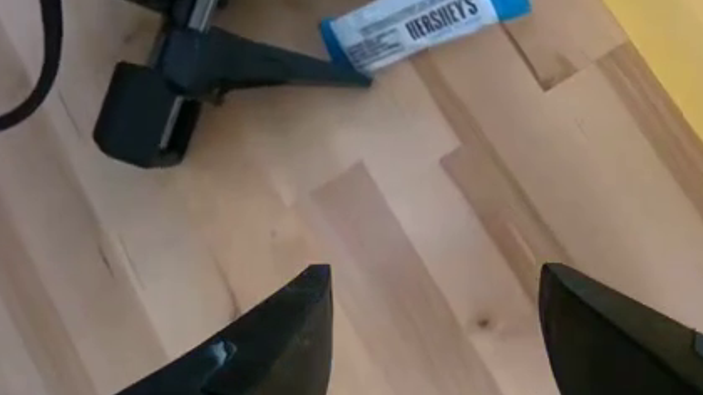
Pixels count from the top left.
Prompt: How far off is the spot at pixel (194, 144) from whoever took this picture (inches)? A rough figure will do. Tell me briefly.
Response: From the lens, the spot at pixel (194, 144) is about 11 in away.

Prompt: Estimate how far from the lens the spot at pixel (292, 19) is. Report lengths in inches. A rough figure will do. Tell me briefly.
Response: The distance between the lens and the spot at pixel (292, 19) is 11 in.

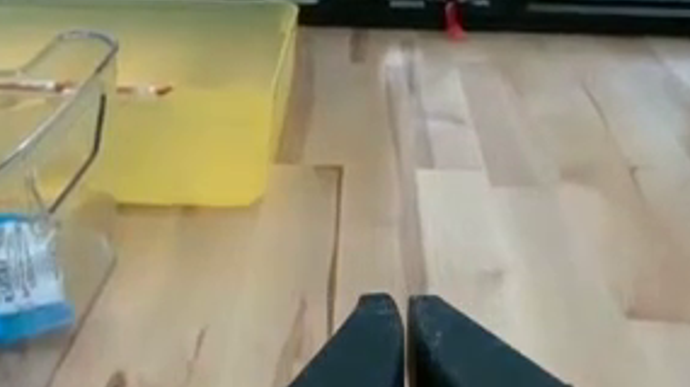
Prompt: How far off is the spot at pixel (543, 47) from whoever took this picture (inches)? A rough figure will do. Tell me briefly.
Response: From the lens, the spot at pixel (543, 47) is about 27 in away.

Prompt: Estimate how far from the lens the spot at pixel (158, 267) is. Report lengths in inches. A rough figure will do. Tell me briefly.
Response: The distance between the lens and the spot at pixel (158, 267) is 15 in.

